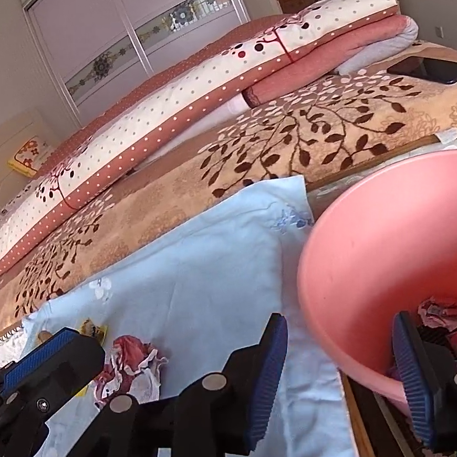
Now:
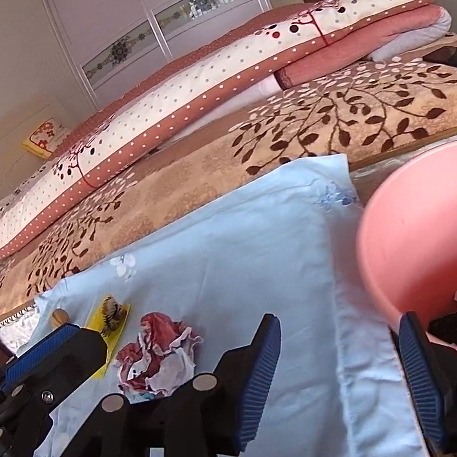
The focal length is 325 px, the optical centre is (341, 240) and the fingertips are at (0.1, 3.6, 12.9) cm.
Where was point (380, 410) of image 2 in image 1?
[317, 429]
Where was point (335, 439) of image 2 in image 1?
[277, 455]
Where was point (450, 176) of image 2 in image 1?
[401, 195]
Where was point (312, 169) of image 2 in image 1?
[271, 192]
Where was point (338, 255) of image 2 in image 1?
[287, 279]
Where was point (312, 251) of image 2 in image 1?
[265, 275]
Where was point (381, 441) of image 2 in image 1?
out of view
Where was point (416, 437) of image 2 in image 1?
[352, 455]
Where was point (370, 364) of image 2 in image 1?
[310, 385]
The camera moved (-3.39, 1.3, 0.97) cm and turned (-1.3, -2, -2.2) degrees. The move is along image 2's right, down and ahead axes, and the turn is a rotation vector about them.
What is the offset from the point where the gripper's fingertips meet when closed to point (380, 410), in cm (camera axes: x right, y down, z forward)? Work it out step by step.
Same point in image 1: (317, 429)
Lens distortion: too large to triangulate
Estimated depth ≈ 16.2 cm
Right of the camera ≈ 2.1 cm
Down from the camera ≈ 9.5 cm
From the fingertips = (right, down, depth) − fingertips = (2.1, 9.5, 16.2) − (0.1, 3.6, 12.9) = (2.0, 5.9, 3.3) cm
Would closing now pinch that exact spot? no
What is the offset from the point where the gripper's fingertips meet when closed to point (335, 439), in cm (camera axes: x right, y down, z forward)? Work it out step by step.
Same point in image 1: (277, 455)
Lens distortion: too large to triangulate
Estimated depth ≈ 15.7 cm
Right of the camera ≈ -0.3 cm
Down from the camera ≈ 11.2 cm
From the fingertips = (right, down, depth) − fingertips = (-0.3, 11.2, 15.7) − (0.1, 3.6, 12.9) = (-0.4, 7.6, 2.8) cm
Would closing now pinch that exact spot? no
